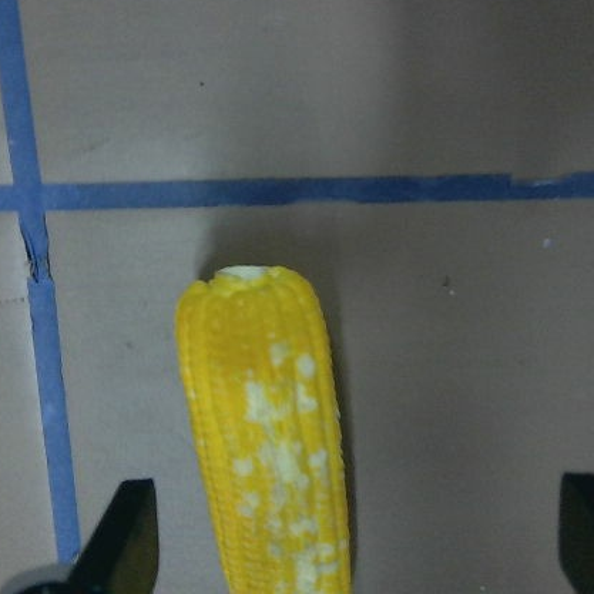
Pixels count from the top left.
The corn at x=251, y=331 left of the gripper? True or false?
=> True.
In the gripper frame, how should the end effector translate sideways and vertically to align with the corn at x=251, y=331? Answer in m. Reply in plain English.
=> Aligning the claw with the corn at x=251, y=331 in the tool frame takes 0.028 m left and 0.028 m up.
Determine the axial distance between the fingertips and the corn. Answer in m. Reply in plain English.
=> The along-axis distance from the fingertips to the corn works out to 0.050 m.
